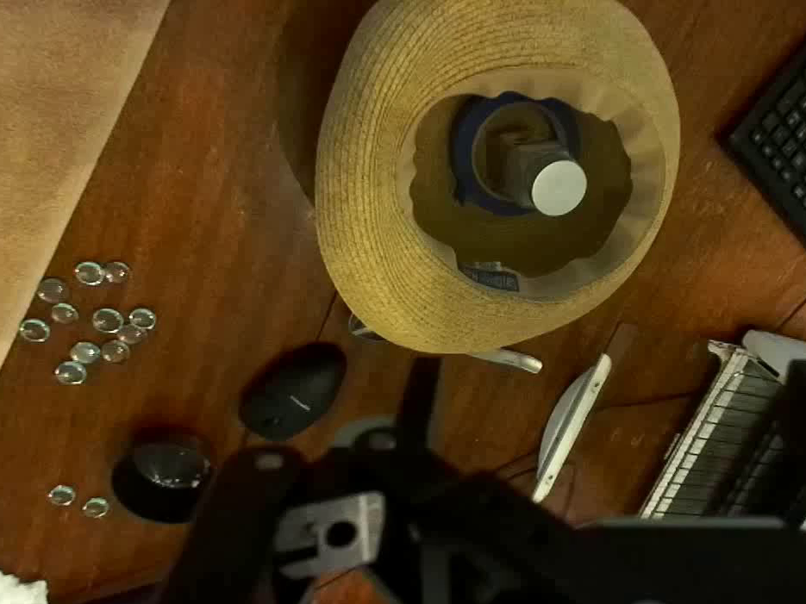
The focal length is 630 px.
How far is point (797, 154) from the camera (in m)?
0.625
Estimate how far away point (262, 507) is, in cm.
9.6
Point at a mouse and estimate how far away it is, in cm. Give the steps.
Position in the image: (293, 392)
Opposite edges: (250, 431), (341, 349)
Apparent span = sqrt((341 - 250)^2 + (431 - 349)^2) = 122 px
True span ≈ 10.8 cm
Depth = focal length * true span / apparent span = 630 * 10.8 / 122 = 55.8 cm
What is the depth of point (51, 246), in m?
0.474
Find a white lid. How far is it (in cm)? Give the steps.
Position in the image: (559, 188)
Opposite edges: (533, 200), (586, 176)
Apparent span = sqrt((586 - 533)^2 + (200 - 176)^2) = 58 px
True span ≈ 4.2 cm
Depth = focal length * true span / apparent span = 630 * 4.2 / 58 = 45.6 cm
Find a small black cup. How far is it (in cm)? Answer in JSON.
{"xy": [136, 497], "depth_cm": 56.0}
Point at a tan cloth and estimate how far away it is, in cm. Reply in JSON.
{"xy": [21, 128], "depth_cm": 43.5}
